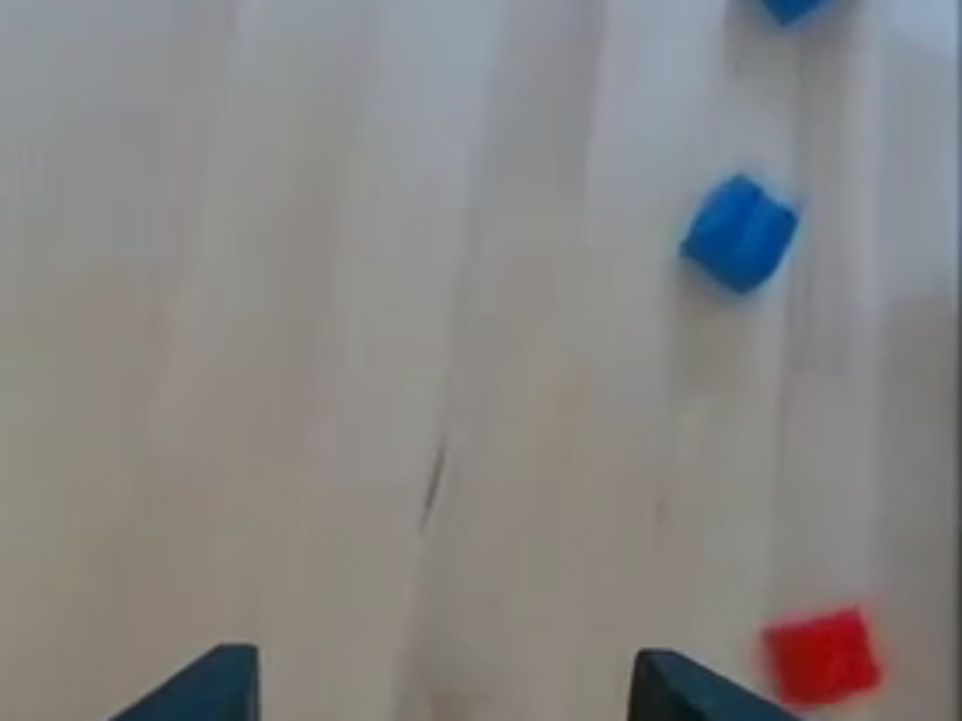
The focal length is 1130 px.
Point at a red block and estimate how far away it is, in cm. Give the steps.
Position in the image: (820, 653)
Opposite edges: (767, 672), (875, 645)
Size in the image = sqrt((875 - 767)**2 + (672 - 645)**2) = 111 px
Actual size ~ 3.9 cm
Distance = focal length * actual size / size in the image = 1130 * 3.9 / 111 = 39.7 cm
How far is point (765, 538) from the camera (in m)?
0.428
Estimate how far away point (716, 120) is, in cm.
46.4
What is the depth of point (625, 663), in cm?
39.7
